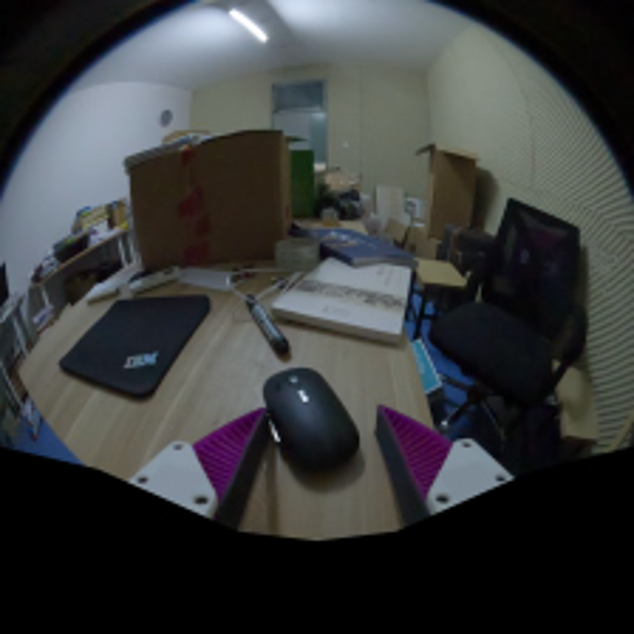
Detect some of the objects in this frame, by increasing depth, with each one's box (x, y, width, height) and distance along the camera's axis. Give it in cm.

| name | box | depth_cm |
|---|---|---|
| black computer mouse | [263, 368, 96, 105] | 15.6 |
| black mouse pad | [59, 294, 150, 102] | 27.6 |
| white book | [272, 258, 138, 84] | 34.4 |
| brown cardboard box | [130, 130, 162, 139] | 47.5 |
| blue book | [289, 224, 127, 45] | 53.8 |
| green box | [292, 150, 22, 68] | 87.6 |
| brown cardboard box | [416, 144, 62, 97] | 148.6 |
| brown cardboard box | [405, 224, 37, 36] | 210.7 |

